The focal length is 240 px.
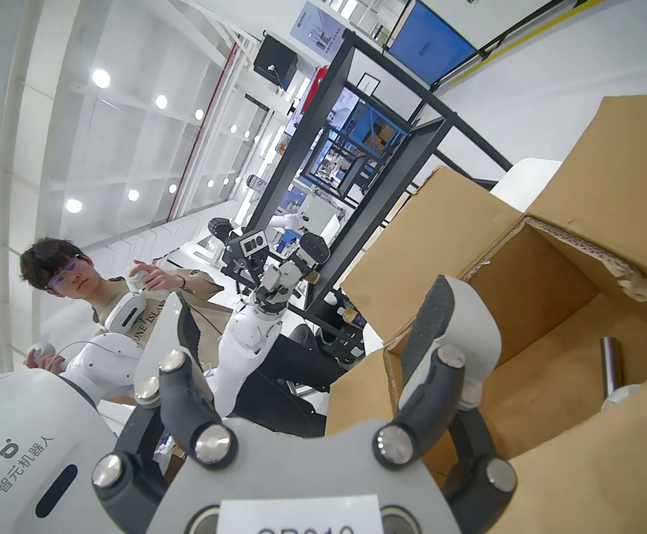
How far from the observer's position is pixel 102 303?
0.83 metres

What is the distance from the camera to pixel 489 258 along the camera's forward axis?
0.864 feet

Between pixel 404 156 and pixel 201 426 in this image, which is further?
pixel 404 156

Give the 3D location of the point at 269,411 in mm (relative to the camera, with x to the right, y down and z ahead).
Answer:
(-153, 499, 815)

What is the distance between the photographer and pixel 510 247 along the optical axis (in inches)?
10.00

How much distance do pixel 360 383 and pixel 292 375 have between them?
67.2 centimetres

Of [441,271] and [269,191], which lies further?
[269,191]

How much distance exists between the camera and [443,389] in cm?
6.3

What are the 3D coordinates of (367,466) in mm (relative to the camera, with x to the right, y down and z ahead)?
(12, 46, 54)

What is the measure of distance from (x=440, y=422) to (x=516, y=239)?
0.27m

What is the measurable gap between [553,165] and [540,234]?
0.32 meters

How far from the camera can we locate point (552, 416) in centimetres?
25.0

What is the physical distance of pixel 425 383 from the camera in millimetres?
65

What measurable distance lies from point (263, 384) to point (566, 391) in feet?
2.58

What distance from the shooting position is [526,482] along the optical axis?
0.13 m

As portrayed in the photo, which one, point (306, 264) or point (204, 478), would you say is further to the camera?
point (306, 264)

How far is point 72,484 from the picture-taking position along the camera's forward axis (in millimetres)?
286

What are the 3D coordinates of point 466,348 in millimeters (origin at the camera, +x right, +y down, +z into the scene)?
(45, 26, 72)

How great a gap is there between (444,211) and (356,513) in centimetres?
30.8

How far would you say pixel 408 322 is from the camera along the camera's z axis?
1.048 ft

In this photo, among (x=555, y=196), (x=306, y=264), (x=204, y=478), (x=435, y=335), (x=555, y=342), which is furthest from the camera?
(x=306, y=264)

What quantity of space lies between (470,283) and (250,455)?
0.974 feet

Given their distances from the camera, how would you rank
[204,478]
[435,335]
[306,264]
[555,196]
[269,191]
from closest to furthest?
[204,478] → [435,335] → [555,196] → [306,264] → [269,191]
